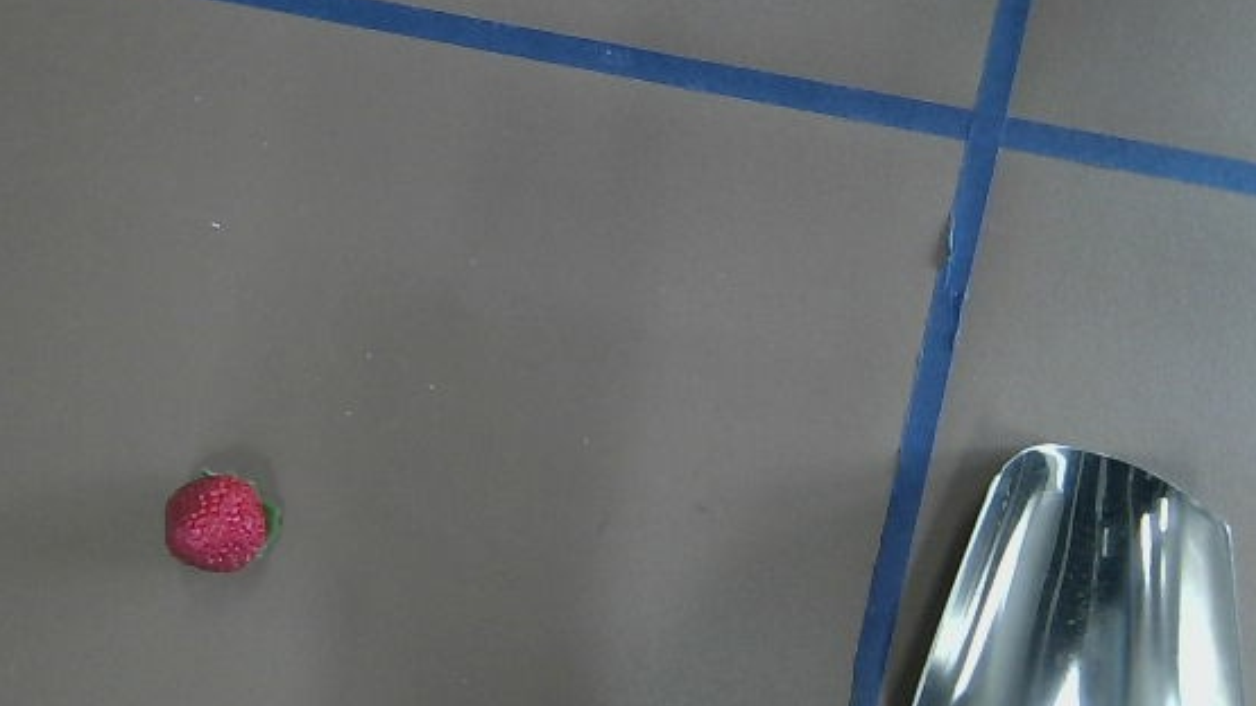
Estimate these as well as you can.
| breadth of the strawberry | 1.5 inches |
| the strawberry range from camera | 12.8 inches |
